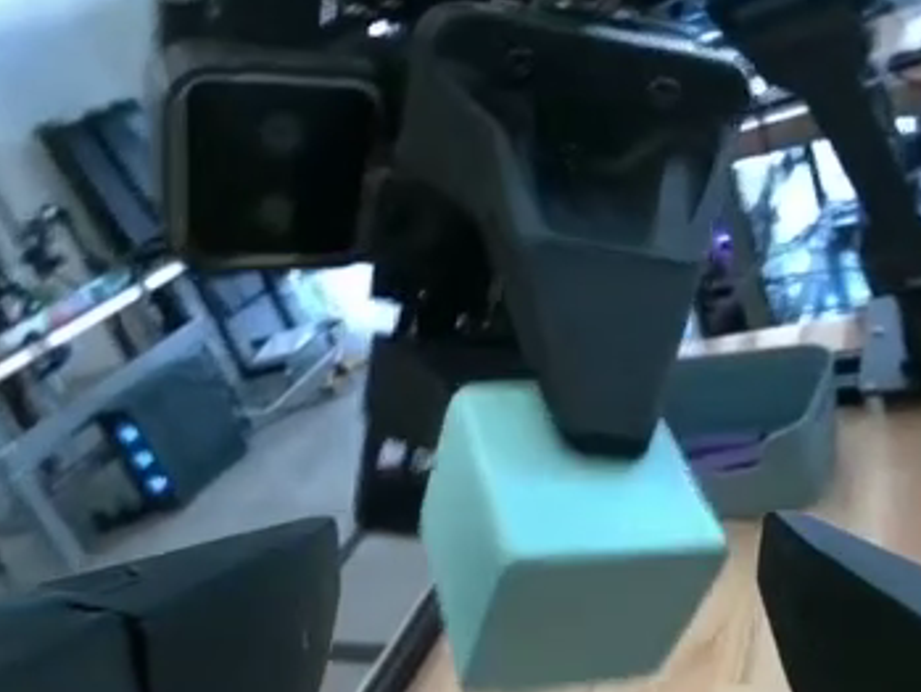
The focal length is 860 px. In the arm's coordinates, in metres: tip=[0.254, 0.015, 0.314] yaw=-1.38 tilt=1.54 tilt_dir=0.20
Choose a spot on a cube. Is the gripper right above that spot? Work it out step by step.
Cube: pixel (568, 542)
Where the gripper would land: (546, 554)
Offset right in the picture ≈ 0.003 m
Offset up in the picture ≈ 0.001 m
Picture right, in the arm's axes = (cos(yaw), sin(yaw)) = (cos(-1.38), sin(-1.38)) = (0.190, -0.982)
Picture up, in the arm's axes = (-sin(yaw), cos(yaw)) = (0.982, 0.190)
Move = offset right · picture right + offset up · picture up = 0.003 · (0.190, -0.982) + 0.001 · (0.982, 0.190) = (0.002, -0.003) m
Target = tip + move = (0.254, 0.015) + (0.002, -0.003) = (0.256, 0.012) m
Distance to move = √(0.002² + (-0.003)²) = 0.004 m
Lined up (within 0.02 m)? 0.004 < 0.02, so yes
